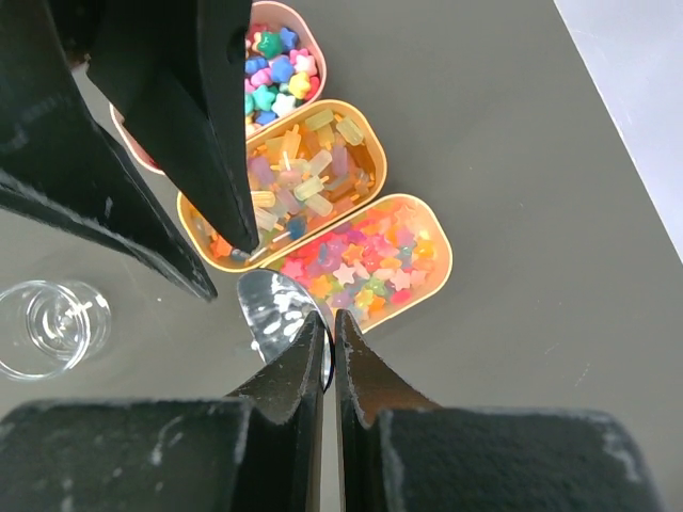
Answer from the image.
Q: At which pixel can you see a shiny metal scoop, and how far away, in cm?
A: (280,309), 15 cm
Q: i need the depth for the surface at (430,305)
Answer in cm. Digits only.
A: 44
